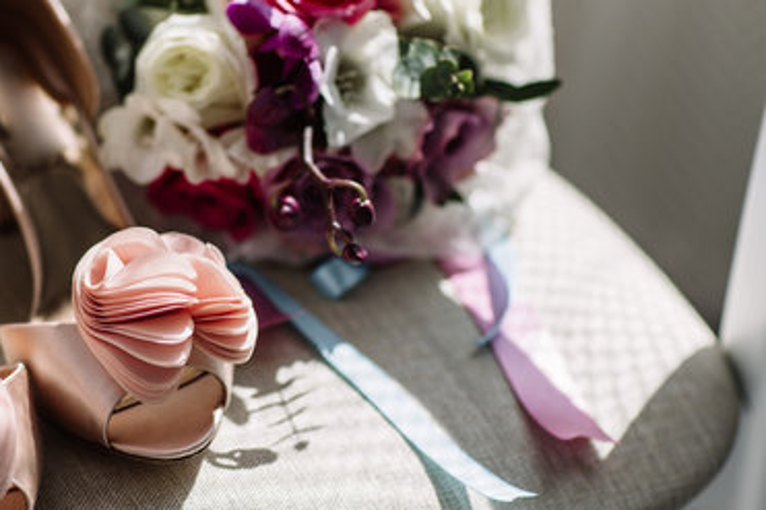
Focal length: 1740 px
Prompt: How far away from the viewer does the blue satin ribbon seen at x=385, y=395 sit in inches? Tell me briefly.
Response: 24.0 inches.

